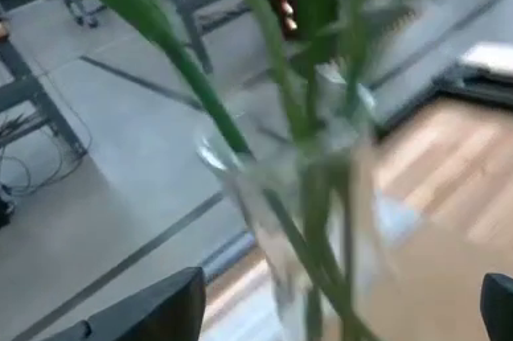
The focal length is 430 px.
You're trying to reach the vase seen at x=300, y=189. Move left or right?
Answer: Left
